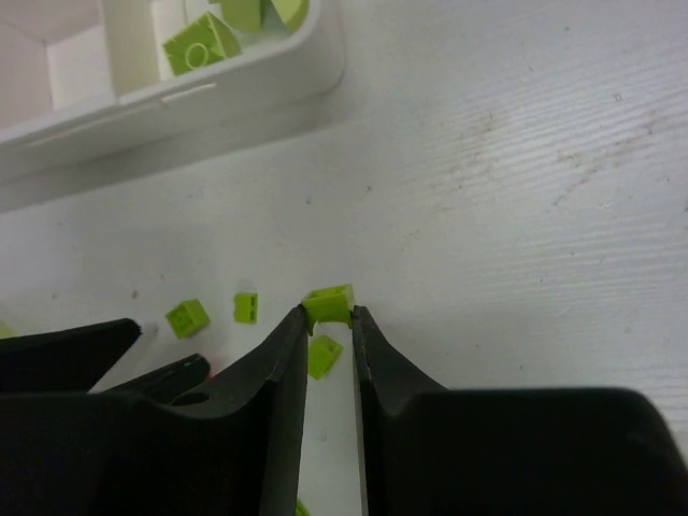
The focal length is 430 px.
Q: Estimate the camera's range to point (161, 429).
A: 38 mm from the camera.
Q: Depth of point (524, 124) from the viewer?
A: That's 188 mm.
Q: Compute the depth of the single green brick seen at (328, 302) in camera coordinates.
A: Estimated at 148 mm.
Q: Is the gap between the camera and point (299, 281) smaller than 300 mm?
A: Yes.
Q: which is nearer, point (310, 330) or point (502, 319)
A: Point (310, 330) is in front.
Q: Find the depth of point (383, 135).
A: Roughly 208 mm from the viewpoint.
Q: Quick sanity check: point (109, 105) more than 100 mm out from the camera?
A: Yes.
Q: How far from point (310, 330) is the single green brick seen at (328, 302)?
A: Roughly 12 mm.
